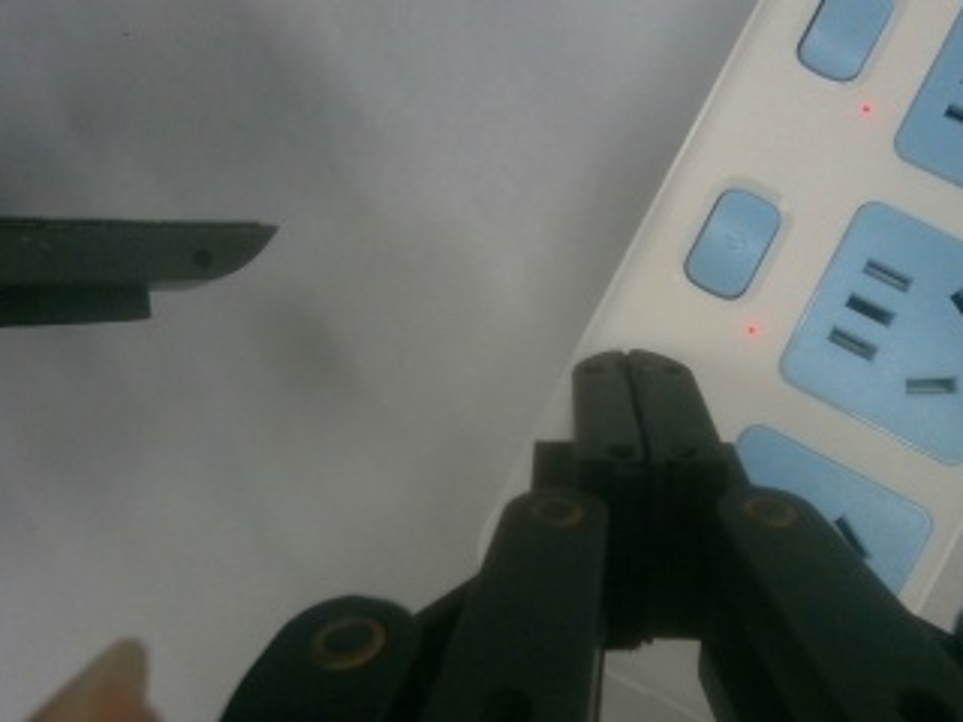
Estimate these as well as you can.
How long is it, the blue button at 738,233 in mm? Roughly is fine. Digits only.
17
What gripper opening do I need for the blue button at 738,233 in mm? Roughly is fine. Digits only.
11
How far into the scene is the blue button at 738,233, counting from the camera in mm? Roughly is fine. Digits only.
111
